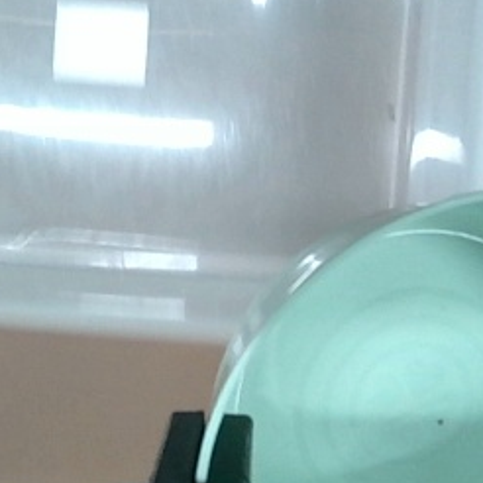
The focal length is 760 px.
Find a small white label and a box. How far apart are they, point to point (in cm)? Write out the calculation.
Small white label: pixel (99, 34), depth ≈ 37.0 cm
Box: pixel (38, 24), depth ≈ 37.0 cm
Offset in the image plane ≈ 3.0 cm
Depth offset = 37.0 - 37.0 = 0.0 cm
Straight-line distance = √(offset in the image plane² + depth offset²) = √(3.0² + 0.0²) = 3.0 cm
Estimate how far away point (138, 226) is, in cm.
37.4
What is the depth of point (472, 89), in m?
0.287
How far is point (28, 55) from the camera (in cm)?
37.1
